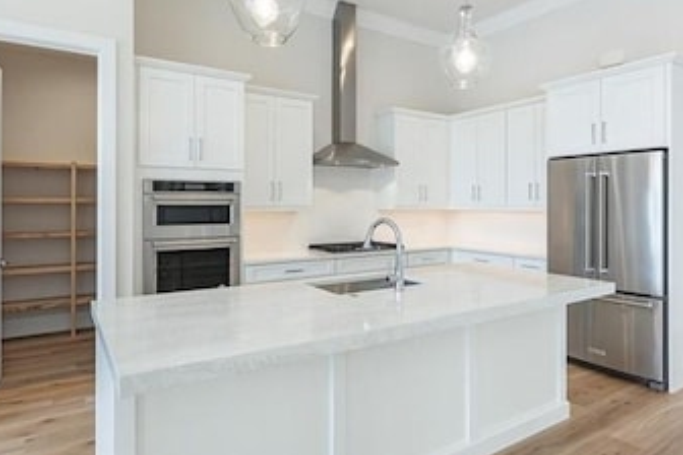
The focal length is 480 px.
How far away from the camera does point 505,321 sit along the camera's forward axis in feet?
8.61

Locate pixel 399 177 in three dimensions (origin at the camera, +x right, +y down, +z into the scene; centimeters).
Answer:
(62, -56, 518)

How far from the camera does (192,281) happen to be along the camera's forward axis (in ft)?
12.1

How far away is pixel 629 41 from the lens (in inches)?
167

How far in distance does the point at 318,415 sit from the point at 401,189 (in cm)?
353

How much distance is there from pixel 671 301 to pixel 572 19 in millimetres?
2862

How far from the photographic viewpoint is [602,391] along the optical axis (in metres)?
3.55

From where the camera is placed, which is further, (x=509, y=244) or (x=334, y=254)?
(x=509, y=244)

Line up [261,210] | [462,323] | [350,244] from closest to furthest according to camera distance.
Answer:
[462,323] < [261,210] < [350,244]

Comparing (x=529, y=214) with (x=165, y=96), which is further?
(x=529, y=214)

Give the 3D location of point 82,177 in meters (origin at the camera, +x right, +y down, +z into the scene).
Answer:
(-2.76, -0.55, 5.04)

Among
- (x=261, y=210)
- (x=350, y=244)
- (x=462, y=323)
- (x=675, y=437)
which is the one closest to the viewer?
(x=462, y=323)

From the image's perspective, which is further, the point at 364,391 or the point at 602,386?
the point at 602,386

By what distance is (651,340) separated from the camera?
11.7 ft

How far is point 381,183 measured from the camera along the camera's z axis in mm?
5363

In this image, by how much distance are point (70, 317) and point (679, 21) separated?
6.19 metres

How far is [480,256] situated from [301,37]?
3.00m

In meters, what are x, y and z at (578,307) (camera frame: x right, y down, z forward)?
(1.95, 0.64, 4.04)

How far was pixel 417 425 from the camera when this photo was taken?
230 centimetres

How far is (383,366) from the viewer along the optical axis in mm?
2138

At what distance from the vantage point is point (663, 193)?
3452mm

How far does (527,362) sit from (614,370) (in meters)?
1.53

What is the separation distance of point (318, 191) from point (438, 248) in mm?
1453
